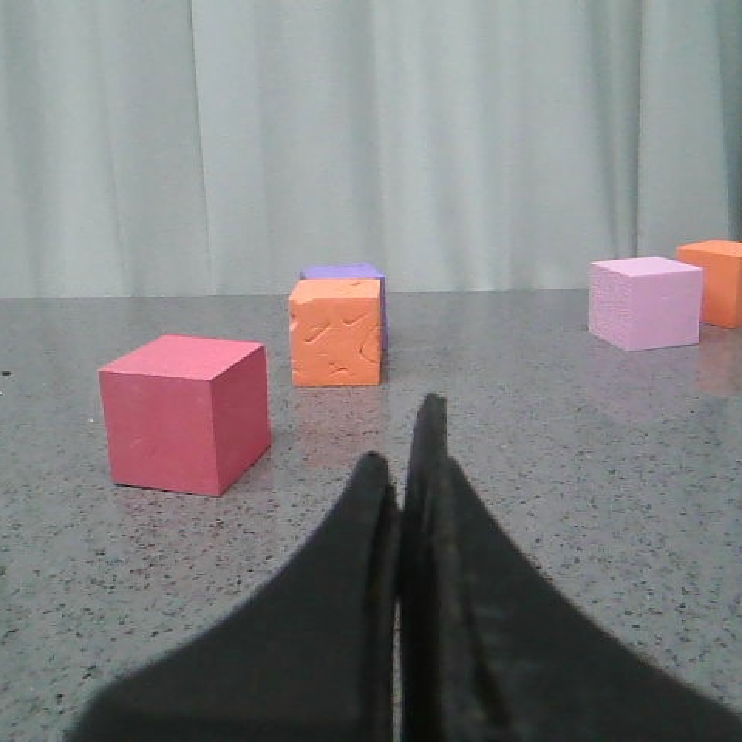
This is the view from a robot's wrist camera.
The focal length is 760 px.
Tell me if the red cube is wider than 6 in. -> no
